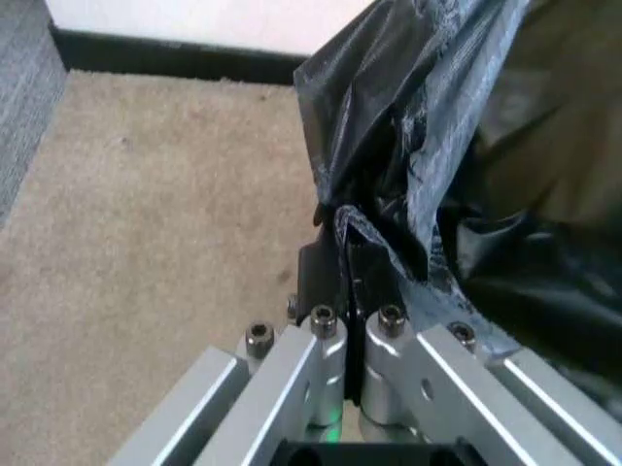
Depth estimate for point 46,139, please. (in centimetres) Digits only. 47
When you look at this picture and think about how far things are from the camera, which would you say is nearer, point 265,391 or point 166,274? point 265,391
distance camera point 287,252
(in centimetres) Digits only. 46
